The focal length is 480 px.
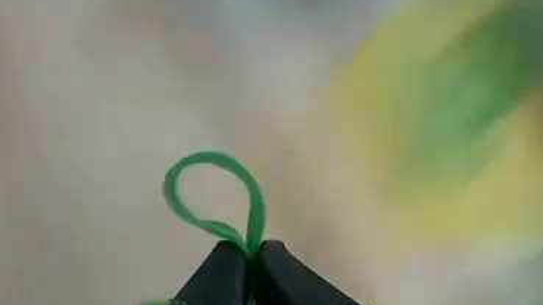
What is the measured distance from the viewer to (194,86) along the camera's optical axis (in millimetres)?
226

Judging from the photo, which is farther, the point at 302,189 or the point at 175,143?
the point at 302,189

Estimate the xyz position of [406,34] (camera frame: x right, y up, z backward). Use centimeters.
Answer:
(8.0, 7.0, -30.4)

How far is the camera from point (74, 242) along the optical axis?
18.0 centimetres

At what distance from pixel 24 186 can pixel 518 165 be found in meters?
0.283

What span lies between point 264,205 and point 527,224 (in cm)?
17.5

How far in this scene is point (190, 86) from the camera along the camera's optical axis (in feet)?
0.739

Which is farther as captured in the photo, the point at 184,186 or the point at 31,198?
the point at 184,186

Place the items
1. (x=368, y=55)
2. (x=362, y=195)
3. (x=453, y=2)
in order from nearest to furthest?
(x=362, y=195)
(x=368, y=55)
(x=453, y=2)

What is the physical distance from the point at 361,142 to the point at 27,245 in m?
0.172

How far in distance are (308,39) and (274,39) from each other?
0.069ft

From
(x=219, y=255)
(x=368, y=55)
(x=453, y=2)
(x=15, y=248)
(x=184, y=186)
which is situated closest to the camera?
(x=219, y=255)

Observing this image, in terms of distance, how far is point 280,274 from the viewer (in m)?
0.085

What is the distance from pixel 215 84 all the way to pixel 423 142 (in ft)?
0.411

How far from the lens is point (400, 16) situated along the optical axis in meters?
0.306

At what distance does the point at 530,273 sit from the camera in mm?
294

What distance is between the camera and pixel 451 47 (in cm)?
31.8

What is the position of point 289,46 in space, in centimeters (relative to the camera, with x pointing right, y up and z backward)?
(0.8, 5.6, -26.0)

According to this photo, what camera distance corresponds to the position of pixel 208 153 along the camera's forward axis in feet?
0.719

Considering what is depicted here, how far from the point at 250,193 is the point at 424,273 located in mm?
105

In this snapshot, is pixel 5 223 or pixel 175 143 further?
pixel 175 143

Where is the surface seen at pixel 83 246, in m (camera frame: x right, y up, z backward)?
(-0.075, -0.037, -0.181)

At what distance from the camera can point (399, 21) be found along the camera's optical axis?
0.305 meters
